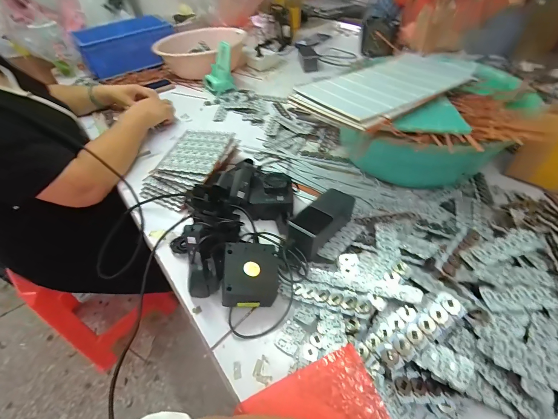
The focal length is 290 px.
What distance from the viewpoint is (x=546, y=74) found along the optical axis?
2.685ft

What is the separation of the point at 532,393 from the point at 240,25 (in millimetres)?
1456

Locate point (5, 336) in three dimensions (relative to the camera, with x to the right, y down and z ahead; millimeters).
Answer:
(-1127, 522, 1179)

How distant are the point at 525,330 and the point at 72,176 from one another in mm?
718

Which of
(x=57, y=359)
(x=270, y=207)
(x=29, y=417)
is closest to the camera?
(x=270, y=207)

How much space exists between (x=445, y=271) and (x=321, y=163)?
1.083 ft

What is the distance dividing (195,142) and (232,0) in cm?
94.3

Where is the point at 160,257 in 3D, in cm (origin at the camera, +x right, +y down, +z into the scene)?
(-19.6, 7.9, 47.3)

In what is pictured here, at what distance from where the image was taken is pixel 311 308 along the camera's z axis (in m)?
0.380

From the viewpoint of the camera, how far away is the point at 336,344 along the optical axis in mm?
342

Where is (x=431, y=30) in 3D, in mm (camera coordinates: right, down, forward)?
(507, -595, 950)

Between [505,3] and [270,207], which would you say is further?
[505,3]

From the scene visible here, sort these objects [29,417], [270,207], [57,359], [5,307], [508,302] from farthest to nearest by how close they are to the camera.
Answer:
[5,307]
[57,359]
[29,417]
[270,207]
[508,302]

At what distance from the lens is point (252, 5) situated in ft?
3.992

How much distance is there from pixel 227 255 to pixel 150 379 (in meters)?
0.929

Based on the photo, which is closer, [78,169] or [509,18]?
[78,169]

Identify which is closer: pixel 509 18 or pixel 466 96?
pixel 466 96

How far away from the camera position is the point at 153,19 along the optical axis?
1.152 metres

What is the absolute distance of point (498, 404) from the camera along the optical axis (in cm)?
29.7

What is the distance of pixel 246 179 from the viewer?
19.95 inches

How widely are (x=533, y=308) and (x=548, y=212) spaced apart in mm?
206

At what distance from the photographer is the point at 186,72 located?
1.056 meters

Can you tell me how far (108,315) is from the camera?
1.217 metres
